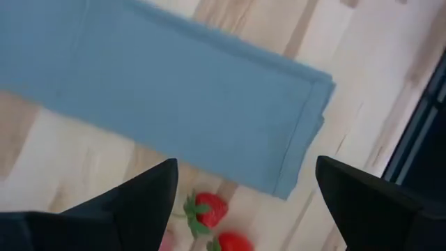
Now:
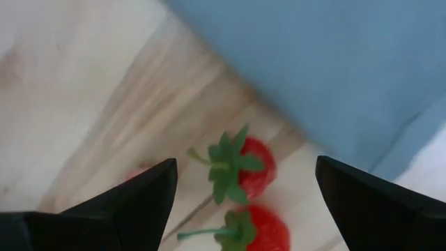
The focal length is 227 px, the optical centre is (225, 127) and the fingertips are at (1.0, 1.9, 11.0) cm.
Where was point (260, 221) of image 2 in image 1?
[224, 241]
